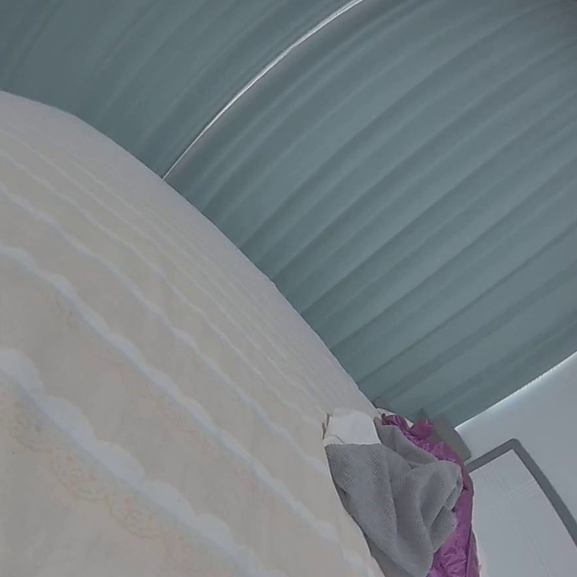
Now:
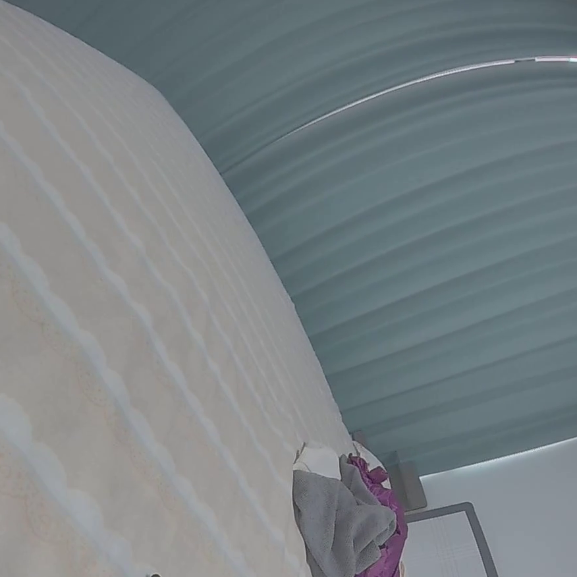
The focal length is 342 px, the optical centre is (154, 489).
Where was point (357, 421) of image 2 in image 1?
[373, 389]
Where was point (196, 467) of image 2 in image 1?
[181, 463]
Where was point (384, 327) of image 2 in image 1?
[372, 282]
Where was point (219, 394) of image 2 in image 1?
[199, 367]
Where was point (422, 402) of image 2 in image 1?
[434, 349]
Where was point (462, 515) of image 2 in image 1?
[511, 454]
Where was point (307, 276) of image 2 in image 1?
[279, 254]
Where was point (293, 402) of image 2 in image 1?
[301, 374]
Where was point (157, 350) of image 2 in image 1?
[90, 322]
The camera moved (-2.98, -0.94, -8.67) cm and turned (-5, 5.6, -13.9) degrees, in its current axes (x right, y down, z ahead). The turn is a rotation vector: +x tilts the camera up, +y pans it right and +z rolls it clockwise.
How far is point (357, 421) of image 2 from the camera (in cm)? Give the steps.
In image 1: (373, 389)
Lens distortion: too large to triangulate
Estimated depth ≈ 151.0 cm
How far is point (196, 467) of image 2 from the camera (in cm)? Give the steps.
In image 1: (181, 463)
Lens distortion: small
With the camera's turn undone = (181, 463) rotated by (5, -5.6, 13.9) degrees = (157, 436)
Parallax in x = 157 − 196 = -39 px
Pixels from centre = 157 − 154 = 3 px
Depth = (focal length × move right − pixels from centre × move ahead) / parallax = (342 × (-2.98) − 3 × (-8.67)) / (-39) = (-1019.16 − (-26.01)) / (-39) = -993.15 / (-39) = 25.5 cm
